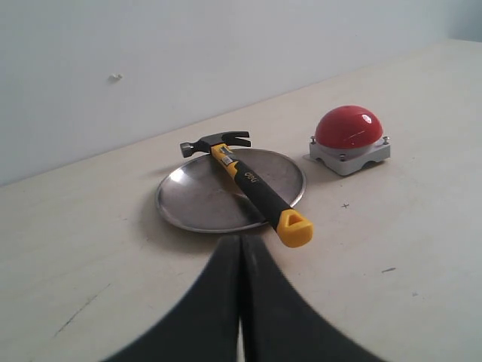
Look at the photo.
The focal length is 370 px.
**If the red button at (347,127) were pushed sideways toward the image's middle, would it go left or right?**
left

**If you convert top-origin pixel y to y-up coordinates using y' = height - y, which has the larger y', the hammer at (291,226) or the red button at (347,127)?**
the red button

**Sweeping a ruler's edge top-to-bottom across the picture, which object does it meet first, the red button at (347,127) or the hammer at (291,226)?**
the red button

